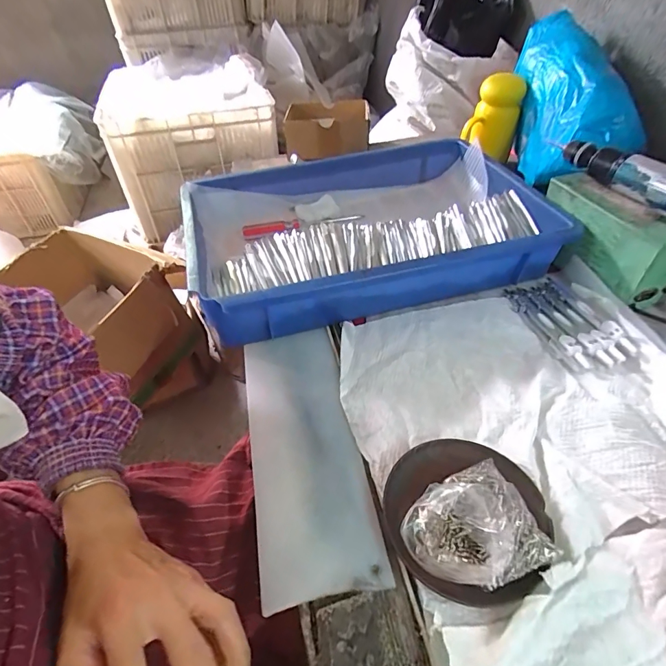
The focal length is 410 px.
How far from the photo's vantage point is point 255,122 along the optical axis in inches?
42.22

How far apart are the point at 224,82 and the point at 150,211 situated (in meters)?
0.454

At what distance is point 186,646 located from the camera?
231 millimetres

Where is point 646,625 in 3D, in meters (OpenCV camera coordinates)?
(0.194, 0.181, 0.254)

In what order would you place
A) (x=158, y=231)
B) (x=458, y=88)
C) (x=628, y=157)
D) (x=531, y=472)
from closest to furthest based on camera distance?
(x=531, y=472)
(x=628, y=157)
(x=458, y=88)
(x=158, y=231)

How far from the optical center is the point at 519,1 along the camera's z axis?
80.7 cm

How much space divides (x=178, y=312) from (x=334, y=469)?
0.660 m

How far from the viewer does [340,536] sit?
0.968 feet

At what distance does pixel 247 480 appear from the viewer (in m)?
0.394

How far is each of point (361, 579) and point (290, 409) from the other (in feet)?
0.490

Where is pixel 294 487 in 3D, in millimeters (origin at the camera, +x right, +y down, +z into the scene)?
(-30, 122, 324)

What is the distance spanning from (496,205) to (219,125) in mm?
805

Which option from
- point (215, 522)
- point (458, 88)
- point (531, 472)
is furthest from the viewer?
point (458, 88)

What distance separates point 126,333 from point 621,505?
852 millimetres

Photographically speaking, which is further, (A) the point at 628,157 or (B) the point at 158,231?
(B) the point at 158,231

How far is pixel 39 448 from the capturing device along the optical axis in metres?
0.313

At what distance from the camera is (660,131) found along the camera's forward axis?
0.599 metres

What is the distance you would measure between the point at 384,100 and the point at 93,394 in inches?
59.68

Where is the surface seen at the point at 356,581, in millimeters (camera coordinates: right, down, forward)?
(15, 167, 275)

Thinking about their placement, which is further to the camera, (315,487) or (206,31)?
(206,31)

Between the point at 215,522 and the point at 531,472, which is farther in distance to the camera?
the point at 215,522

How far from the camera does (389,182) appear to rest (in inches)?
25.32

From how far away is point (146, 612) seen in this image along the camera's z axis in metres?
0.239
